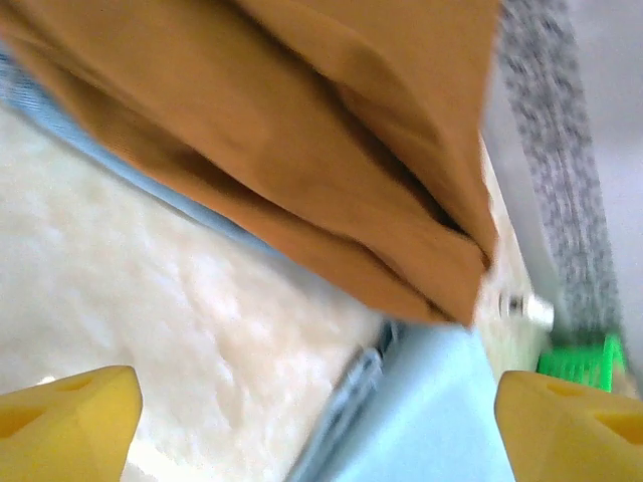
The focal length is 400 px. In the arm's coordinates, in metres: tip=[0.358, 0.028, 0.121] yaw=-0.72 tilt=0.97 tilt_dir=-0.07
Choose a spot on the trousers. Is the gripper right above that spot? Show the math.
Trousers: pixel (441, 412)
Spot straight below the gripper: (118, 334)
Gap right in the image ≈ 0.219 m
Gap up in the image ≈ -0.079 m
Image right, in the arm's axes = (cos(yaw), sin(yaw)) = (cos(-0.72), sin(-0.72)) = (0.752, -0.659)
Image up, in the arm's axes = (-sin(yaw), cos(yaw)) = (0.659, 0.752)
Move = gap right · image right + gap up · image up = 0.219 · (0.752, -0.659) + (-0.079) · (0.659, 0.752) = (0.113, -0.204) m
Target = tip + move = (0.358, 0.028) + (0.113, -0.204) = (0.471, -0.176) m
Distance to move = √(0.113² + (-0.204)²) = 0.233 m
Lined up (within 0.02 m)? 0.233 ≥ 0.02, so no
